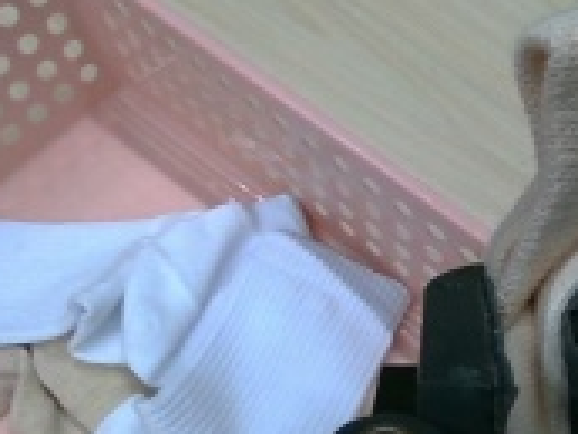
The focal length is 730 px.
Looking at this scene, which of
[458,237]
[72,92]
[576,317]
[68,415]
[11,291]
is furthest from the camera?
[72,92]

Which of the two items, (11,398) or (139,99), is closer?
(11,398)

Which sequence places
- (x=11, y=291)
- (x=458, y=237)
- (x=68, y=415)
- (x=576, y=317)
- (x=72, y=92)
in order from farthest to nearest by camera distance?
(x=72, y=92) → (x=11, y=291) → (x=68, y=415) → (x=458, y=237) → (x=576, y=317)

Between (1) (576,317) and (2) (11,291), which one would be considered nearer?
(1) (576,317)

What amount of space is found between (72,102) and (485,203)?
0.661ft

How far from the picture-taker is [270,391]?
0.286 meters

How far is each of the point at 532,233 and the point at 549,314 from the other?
0.41 inches

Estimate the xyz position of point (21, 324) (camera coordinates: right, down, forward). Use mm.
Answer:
(-102, 44, 315)

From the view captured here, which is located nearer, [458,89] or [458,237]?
[458,237]

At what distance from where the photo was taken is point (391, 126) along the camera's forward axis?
37.3 centimetres

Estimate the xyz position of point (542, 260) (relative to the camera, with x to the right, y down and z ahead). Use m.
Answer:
(0.033, 0.005, 0.091)

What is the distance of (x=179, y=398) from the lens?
0.899 ft

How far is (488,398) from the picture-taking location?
0.073 m

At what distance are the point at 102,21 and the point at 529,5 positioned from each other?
220mm

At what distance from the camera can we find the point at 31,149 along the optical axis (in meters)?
0.379

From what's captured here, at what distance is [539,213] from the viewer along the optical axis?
0.086 metres

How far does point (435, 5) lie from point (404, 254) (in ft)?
0.586

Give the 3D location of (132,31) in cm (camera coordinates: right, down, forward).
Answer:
(-6.2, -7.7, 33.8)

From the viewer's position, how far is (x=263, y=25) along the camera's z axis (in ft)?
1.369

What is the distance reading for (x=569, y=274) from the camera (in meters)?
0.089

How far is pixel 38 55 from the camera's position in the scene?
14.01 inches

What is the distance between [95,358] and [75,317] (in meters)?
0.017

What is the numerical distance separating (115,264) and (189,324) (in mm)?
38
